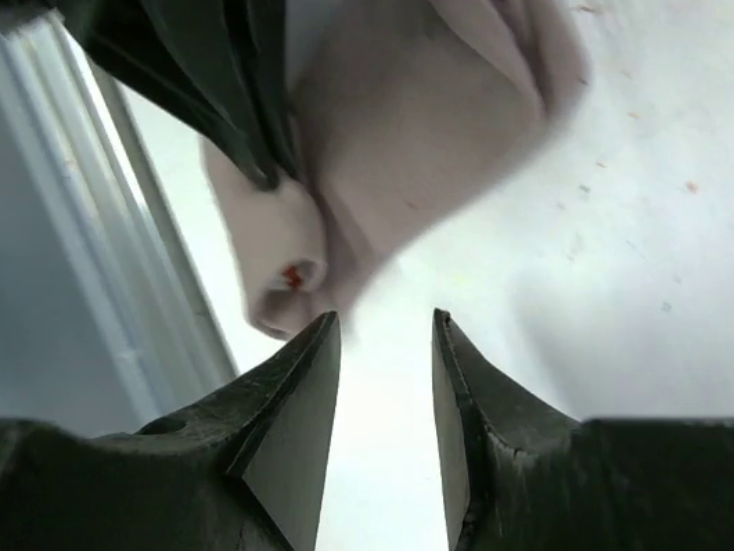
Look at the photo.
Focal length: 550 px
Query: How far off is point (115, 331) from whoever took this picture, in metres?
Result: 0.347 metres
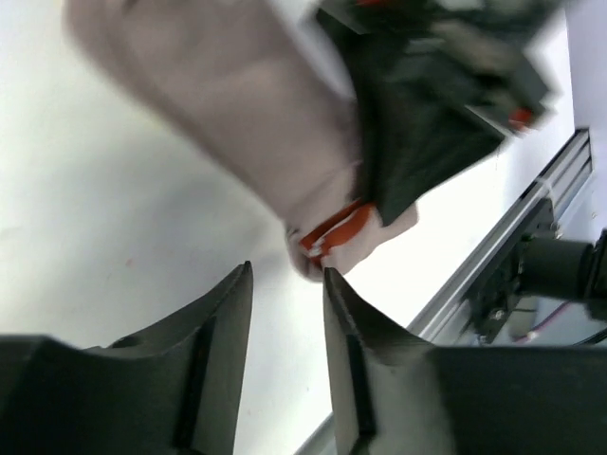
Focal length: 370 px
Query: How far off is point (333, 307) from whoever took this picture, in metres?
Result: 0.107 metres
